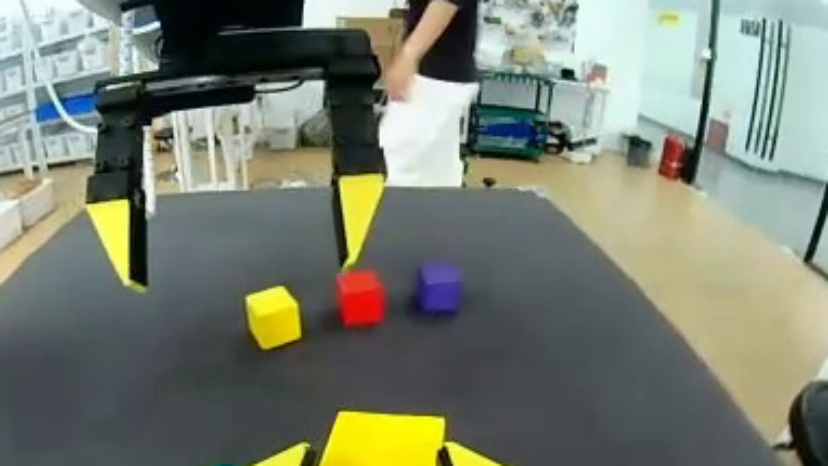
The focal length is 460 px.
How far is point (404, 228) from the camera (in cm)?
51.4
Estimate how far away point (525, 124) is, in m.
3.943
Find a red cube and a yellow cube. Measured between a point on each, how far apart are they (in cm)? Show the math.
Red cube: pixel (358, 287), depth ≈ 34.5 cm
Yellow cube: pixel (272, 311), depth ≈ 31.3 cm
Gap in the image plane ≈ 6.1 cm
Depth gap = 34.5 − 31.3 = 3.2 cm
Distance = √(gap in the image plane² + depth gap²) = √(6.1² + 3.2²) = 6.9 cm
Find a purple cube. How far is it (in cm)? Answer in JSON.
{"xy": [438, 282], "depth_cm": 35.9}
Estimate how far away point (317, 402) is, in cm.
27.9
